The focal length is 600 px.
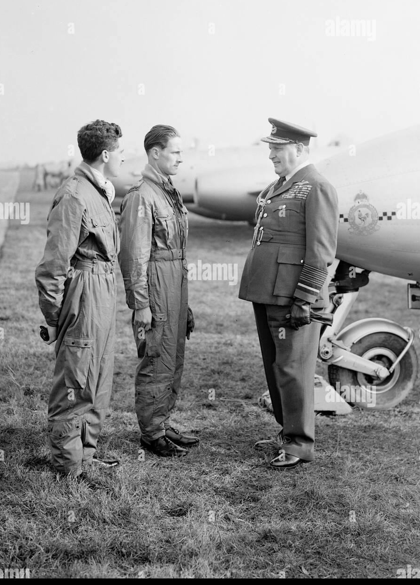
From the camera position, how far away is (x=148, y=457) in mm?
3537

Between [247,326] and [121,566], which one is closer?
[121,566]

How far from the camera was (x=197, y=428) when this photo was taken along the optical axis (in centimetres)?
409

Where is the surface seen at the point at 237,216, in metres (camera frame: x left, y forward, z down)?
(-0.54, 12.00, -1.52)

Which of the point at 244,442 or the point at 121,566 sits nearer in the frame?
the point at 121,566

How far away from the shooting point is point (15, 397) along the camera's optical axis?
4437 millimetres

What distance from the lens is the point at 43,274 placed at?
2855 mm

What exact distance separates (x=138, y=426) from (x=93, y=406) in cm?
97

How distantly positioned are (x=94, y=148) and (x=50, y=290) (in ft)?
2.45

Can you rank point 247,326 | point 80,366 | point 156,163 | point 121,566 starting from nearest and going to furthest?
1. point 121,566
2. point 80,366
3. point 156,163
4. point 247,326

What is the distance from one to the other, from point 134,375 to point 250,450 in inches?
69.8

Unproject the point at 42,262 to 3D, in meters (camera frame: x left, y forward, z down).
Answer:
(0.79, 2.87, -0.14)

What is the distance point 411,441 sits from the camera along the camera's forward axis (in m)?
3.93

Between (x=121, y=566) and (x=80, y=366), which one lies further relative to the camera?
(x=80, y=366)

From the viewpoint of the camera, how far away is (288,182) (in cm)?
339

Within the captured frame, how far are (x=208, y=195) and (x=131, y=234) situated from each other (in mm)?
8332

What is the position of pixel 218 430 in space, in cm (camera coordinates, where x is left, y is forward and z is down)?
(-6, 405, 92)

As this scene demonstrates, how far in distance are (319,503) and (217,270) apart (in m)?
7.42

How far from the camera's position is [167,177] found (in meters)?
3.54

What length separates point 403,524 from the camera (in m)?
2.88

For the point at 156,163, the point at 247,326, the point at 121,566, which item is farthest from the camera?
the point at 247,326

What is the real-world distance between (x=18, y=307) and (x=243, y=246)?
21.3ft

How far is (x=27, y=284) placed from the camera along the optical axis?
8660 mm
